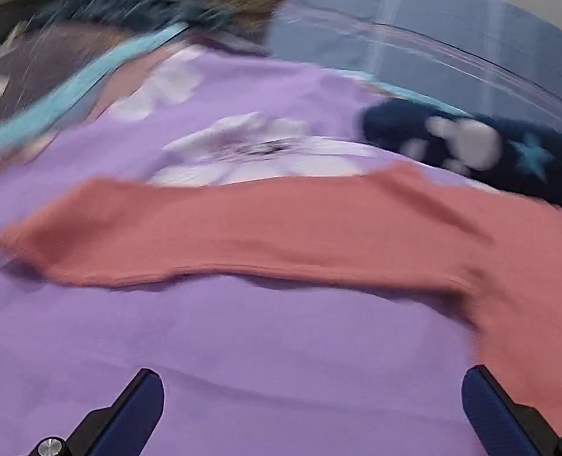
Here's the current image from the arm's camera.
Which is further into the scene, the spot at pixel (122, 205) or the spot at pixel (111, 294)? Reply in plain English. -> That's the spot at pixel (122, 205).
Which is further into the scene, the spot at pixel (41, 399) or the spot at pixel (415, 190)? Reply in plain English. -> That's the spot at pixel (415, 190).
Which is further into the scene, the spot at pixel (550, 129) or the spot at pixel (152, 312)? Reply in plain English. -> That's the spot at pixel (550, 129).
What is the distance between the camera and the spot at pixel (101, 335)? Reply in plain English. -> That's 0.173 metres.
